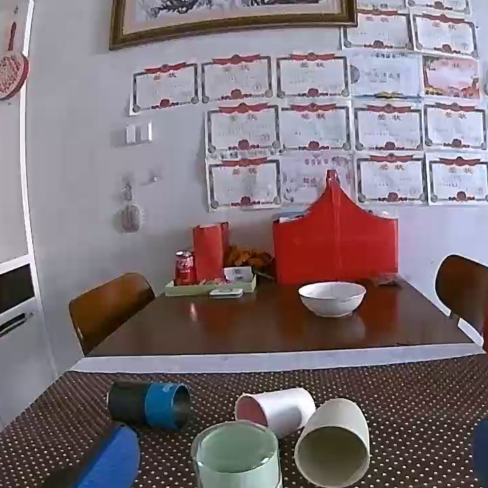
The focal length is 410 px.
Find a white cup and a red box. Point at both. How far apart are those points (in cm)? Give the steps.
White cup: pixel (286, 411), depth ≈ 52.2 cm
Red box: pixel (338, 241), depth ≈ 138.0 cm
Gap in the image plane ≈ 37.7 cm
Depth gap = 138.0 - 52.2 = 85.8 cm
Total distance = sqrt(gap in the image plane^2 + depth gap^2) = sqrt(37.7^2 + 85.8^2) = 93.7 cm
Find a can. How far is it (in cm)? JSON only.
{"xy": [186, 259], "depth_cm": 142.0}
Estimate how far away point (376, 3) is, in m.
1.318
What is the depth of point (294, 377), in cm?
72.9
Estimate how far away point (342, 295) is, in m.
1.144
